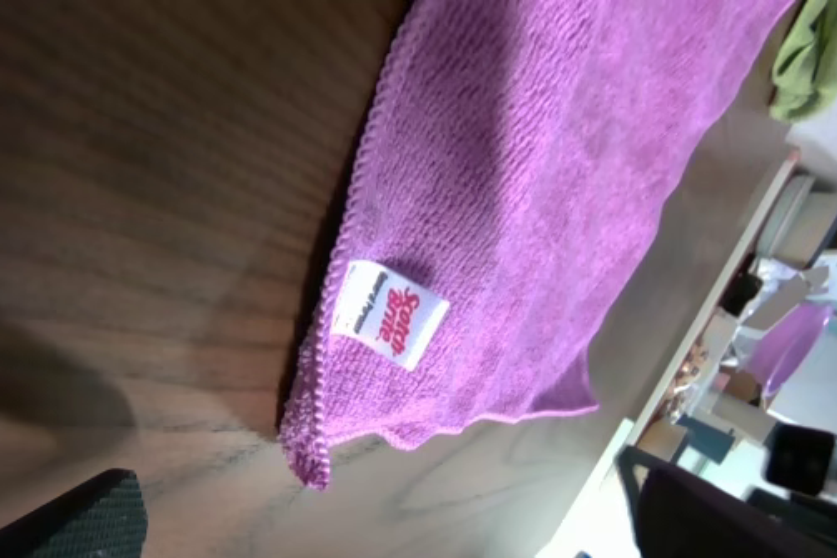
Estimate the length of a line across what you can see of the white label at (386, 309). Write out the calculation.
Real size ≈ 2.0 cm
Edges: (369, 347), (403, 276)
Apparent size = sqrt((403 - 369)^2 + (347 - 276)^2) = 79 px
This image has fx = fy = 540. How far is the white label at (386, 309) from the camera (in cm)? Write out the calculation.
Distance = focal length * real size / apparent size = 540 * 2.0 / 79 = 13.7 cm
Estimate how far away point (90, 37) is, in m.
0.07
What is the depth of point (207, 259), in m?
0.10
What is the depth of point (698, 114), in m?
0.28
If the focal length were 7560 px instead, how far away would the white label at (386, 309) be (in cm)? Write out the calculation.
Distance = focal length * real size / apparent size = 7560 * 2.0 / 79 = 191.4 cm
